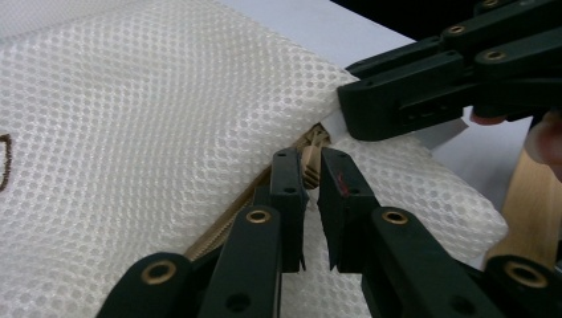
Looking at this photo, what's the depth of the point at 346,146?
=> 123 millimetres
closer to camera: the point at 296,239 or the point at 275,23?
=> the point at 296,239
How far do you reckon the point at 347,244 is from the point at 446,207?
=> 60 millimetres
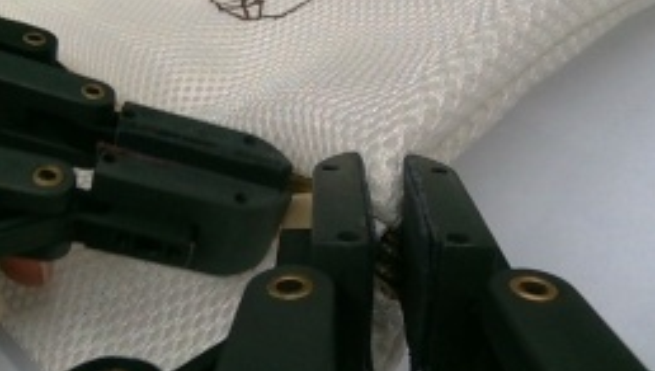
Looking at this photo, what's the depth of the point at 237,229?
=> 99 millimetres
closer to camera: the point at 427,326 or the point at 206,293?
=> the point at 427,326
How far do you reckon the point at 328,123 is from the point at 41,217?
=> 65 millimetres
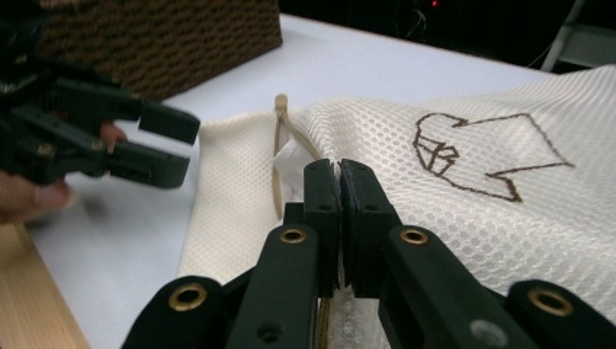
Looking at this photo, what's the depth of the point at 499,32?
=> 1687 millimetres
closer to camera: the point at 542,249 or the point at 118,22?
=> the point at 542,249
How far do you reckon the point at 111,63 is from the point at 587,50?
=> 1673 millimetres
